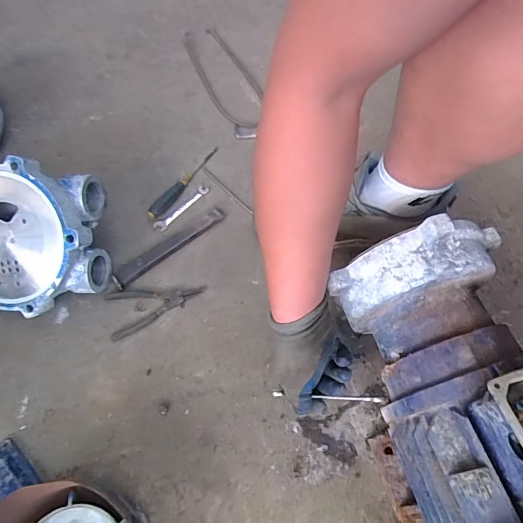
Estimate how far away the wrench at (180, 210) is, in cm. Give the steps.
Edge pixels: (155, 229), (209, 187)
True span parallel to the image plane ≈ 12.0 cm
Span in the image = √((209 − 155)² + (229 − 187)²) = 68 px
Focal length ≈ 390 px
Depth = focal length × true span ÷ span in the image = 390 × 12.0 ÷ 68 = 68.8 cm
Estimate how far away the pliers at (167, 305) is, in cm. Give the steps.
Edge pixels: (111, 339), (206, 286)
True span parallel to the image plane ≈ 16.6 cm
Span in the image = √((206 − 111)² + (339 − 286)²) = 109 px
Depth = focal length × true span ÷ span in the image = 390 × 16.6 ÷ 109 = 59.4 cm
